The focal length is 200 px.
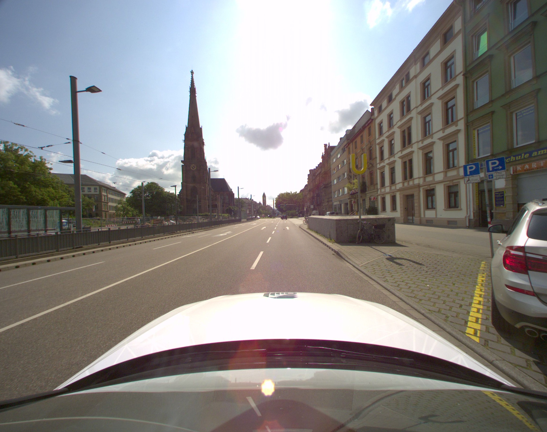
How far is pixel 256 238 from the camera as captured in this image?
46.8 feet

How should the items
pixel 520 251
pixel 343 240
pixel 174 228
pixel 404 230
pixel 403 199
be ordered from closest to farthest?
pixel 520 251
pixel 343 240
pixel 404 230
pixel 174 228
pixel 403 199

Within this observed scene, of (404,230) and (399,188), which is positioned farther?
(399,188)

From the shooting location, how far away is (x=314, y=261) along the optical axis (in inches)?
271

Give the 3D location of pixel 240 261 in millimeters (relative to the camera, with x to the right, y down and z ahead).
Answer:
(-1294, 1579, 7095)

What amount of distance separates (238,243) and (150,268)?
5.75m

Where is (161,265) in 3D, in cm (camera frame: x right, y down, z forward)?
(-371, 159, 656)

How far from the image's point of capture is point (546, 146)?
1070 cm

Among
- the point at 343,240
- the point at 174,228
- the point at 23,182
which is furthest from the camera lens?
the point at 23,182

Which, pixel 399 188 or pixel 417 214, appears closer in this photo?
pixel 417 214

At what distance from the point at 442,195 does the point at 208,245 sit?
64.2 ft

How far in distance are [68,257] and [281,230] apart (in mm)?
15095

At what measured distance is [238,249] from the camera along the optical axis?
30.6ft

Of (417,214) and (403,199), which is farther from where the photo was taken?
(403,199)

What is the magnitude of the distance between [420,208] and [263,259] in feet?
65.7

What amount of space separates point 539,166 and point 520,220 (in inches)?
565

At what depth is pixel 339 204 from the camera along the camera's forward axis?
164 feet

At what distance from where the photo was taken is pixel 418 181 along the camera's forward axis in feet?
67.5

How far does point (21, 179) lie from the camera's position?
49.8 m

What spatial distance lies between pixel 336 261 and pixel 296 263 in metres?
1.42

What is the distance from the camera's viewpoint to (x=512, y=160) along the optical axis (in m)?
12.2

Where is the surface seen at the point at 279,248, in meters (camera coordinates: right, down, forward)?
(0.13, 1.57, 9.74)

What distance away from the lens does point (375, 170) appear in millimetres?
29993
